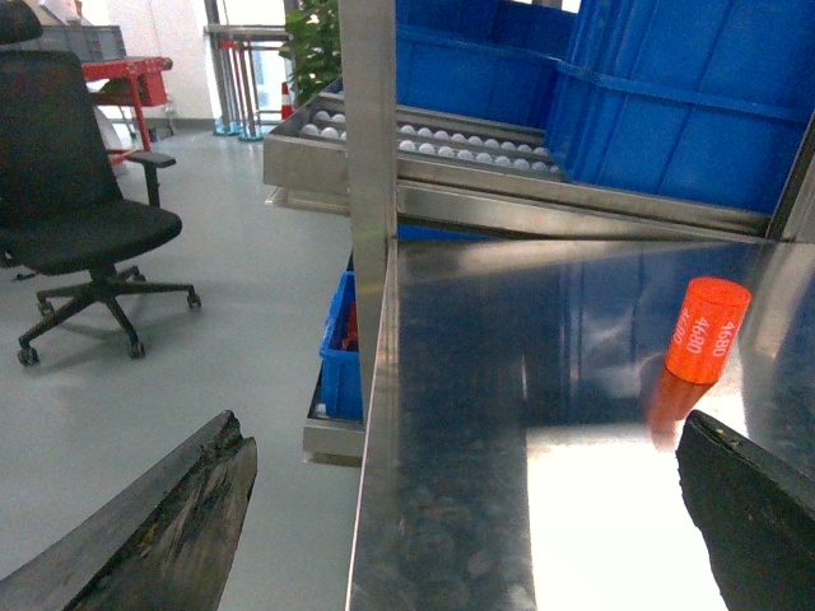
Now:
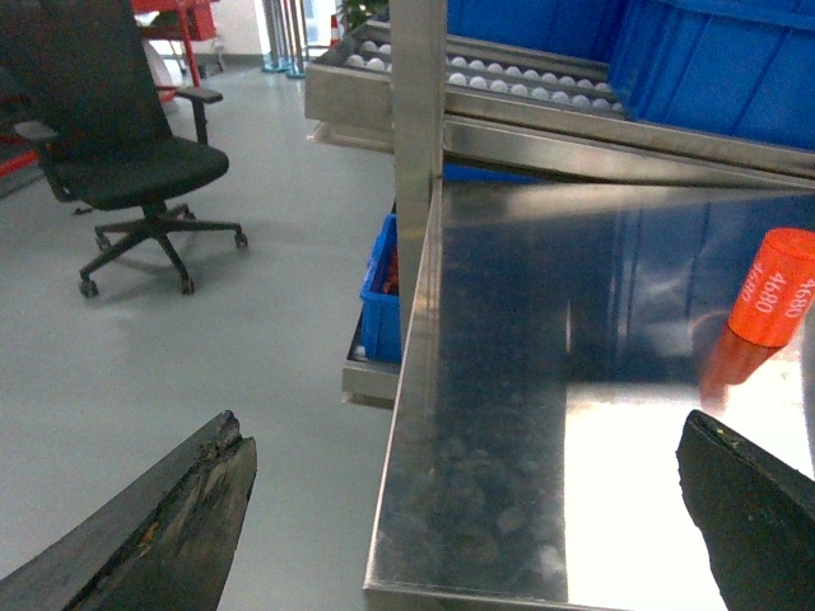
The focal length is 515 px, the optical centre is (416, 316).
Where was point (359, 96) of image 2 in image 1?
[315, 163]
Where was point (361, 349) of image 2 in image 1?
[321, 406]
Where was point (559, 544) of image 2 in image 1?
[527, 583]
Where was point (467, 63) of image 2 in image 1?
[416, 130]
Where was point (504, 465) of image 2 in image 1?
[471, 510]
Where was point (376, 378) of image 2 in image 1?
[337, 436]
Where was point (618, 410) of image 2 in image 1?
[573, 451]
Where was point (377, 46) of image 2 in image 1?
[330, 116]
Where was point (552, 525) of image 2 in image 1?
[519, 565]
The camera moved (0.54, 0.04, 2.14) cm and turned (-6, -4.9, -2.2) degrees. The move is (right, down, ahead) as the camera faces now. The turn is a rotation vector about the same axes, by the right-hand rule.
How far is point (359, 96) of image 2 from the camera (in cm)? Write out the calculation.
Same point in image 1: (315, 163)
Lens distortion: small
With the camera's turn undone = (315, 163) rotated by (6, 4.9, 2.2) degrees = (364, 102)
Disparity in y = 102 − 96 = 6 px, too small to triangulate
Depth by eye ≈ 69.5 cm
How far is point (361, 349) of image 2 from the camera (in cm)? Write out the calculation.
Same point in image 1: (321, 406)
Lens distortion: small
With the camera's turn undone = (321, 406) rotated by (6, 4.9, 2.2) degrees = (365, 348)
Disparity in x = 365 − 361 = 4 px, too small to triangulate
Depth by eye ≈ 111.8 cm
